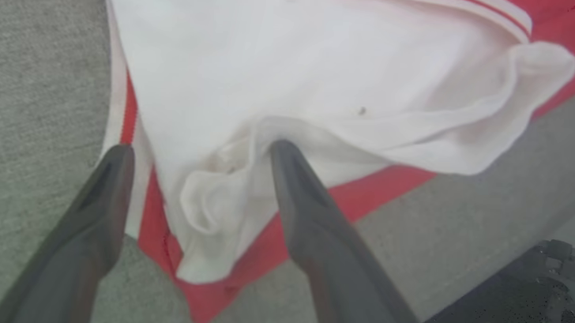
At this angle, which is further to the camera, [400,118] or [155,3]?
[400,118]

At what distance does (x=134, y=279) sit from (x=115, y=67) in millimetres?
64

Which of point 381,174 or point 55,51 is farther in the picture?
point 381,174

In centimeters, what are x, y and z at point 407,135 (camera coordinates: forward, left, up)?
(13.6, -3.9, 0.9)

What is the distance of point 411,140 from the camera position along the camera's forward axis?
0.449 ft

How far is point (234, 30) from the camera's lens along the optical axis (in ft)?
0.412

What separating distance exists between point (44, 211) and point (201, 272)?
48 millimetres

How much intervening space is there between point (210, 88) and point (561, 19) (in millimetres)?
183

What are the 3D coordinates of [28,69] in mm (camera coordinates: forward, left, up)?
(100, 75, 27)

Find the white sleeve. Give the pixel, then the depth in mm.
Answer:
(317, 51), 137 mm

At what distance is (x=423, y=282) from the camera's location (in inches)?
6.58

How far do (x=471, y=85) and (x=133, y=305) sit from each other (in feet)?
0.448

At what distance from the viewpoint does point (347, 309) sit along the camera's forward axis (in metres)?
0.069

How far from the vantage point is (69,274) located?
0.213ft

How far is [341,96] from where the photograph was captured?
0.138m

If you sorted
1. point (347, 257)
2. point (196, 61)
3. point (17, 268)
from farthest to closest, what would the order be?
1. point (196, 61)
2. point (17, 268)
3. point (347, 257)

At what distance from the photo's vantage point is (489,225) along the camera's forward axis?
0.599 ft

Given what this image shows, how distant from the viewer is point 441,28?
0.157 m
